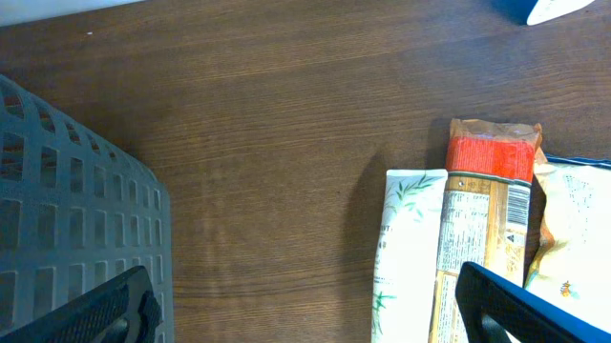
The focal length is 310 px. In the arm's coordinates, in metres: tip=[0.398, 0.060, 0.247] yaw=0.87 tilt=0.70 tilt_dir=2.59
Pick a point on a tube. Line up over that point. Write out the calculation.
Tube: at (406, 255)
Where the gripper would land: (332, 256)
Gap right in the image ≈ 0.071 m
Gap up in the image ≈ 0.004 m
Image right, in the arm's axes = (cos(yaw), sin(yaw)) = (cos(0.87), sin(0.87)) = (0.645, 0.764)
Image up, in the arm's axes = (-sin(yaw), cos(yaw)) = (-0.764, 0.645)
Move = gap right × image right + gap up × image up = 0.071 × (0.645, 0.764) + 0.004 × (-0.764, 0.645) = (0.043, 0.057) m
Goal = tip + move = (0.398, 0.060) + (0.043, 0.057) = (0.441, 0.117) m
Length of the move = √(0.043² + 0.057²) = 0.071 m
Already lined up (within 0.02 m)? 0.071 ≥ 0.02, so no
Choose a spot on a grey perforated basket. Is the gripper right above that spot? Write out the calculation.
Grey perforated basket: at (86, 222)
Where the gripper would land: (332, 256)
Gap right in the image ≈ -0.165 m
Gap up in the image ≈ 0.025 m
Image right, in the arm's axes = (cos(yaw), sin(yaw)) = (cos(0.87), sin(0.87)) = (0.645, 0.764)
Image up, in the arm's axes = (-sin(yaw), cos(yaw)) = (-0.764, 0.645)
Move = gap right × image right + gap up × image up = -0.165 × (0.645, 0.764) + 0.025 × (-0.764, 0.645) = (-0.126, -0.110) m
Goal = tip + move = (0.398, 0.060) + (-0.126, -0.110) = (0.272, -0.050) m
Length of the move = √((-0.126)² + (-0.110)²) = 0.167 m
Lined up (within 0.02 m)? 0.167 ≥ 0.02, so no
